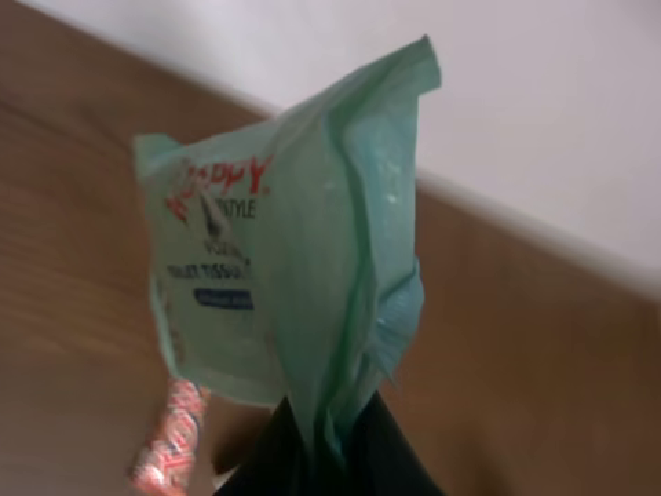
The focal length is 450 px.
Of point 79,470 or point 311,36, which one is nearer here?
point 79,470

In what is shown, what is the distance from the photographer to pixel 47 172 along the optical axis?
1.483 feet

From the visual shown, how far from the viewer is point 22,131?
45.3cm

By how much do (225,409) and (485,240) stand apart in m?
0.491

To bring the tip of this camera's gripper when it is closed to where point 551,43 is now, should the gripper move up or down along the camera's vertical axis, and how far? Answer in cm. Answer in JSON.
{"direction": "up", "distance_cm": 24.3}

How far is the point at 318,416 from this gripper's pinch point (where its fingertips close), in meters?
0.027

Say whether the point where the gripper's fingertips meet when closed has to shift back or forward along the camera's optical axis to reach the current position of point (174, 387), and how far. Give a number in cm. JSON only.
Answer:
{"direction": "forward", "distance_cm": 34.7}

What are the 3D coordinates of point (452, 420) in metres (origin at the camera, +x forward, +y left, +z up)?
(0.592, -0.161, -0.229)

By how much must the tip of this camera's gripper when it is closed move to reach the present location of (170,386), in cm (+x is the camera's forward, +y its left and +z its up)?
(34.7, 15.8, -10.4)

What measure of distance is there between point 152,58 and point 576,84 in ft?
1.627

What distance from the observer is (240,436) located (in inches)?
18.12

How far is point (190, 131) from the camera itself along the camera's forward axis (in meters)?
0.546

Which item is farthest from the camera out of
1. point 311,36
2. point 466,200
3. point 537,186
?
point 466,200

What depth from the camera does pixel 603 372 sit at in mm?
775

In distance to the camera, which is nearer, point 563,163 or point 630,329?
point 563,163

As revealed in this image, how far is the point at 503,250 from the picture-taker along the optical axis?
75.3 cm

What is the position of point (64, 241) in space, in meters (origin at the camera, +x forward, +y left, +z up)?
(0.439, 0.266, 0.006)

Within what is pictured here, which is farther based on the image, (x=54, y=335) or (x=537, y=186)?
(x=537, y=186)

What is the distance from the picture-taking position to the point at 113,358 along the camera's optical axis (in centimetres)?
42.7

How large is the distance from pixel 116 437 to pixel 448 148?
1.711ft

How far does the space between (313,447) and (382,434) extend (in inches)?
0.43

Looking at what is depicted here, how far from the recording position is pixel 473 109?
54.8 cm

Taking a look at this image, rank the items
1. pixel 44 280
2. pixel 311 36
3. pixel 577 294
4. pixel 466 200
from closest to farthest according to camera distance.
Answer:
pixel 44 280 → pixel 311 36 → pixel 466 200 → pixel 577 294

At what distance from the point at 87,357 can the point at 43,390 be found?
43 mm

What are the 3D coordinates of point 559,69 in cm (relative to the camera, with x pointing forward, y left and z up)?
(48.4, -24.8, 19.3)

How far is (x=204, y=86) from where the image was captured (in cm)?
57.3

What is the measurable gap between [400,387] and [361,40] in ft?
1.360
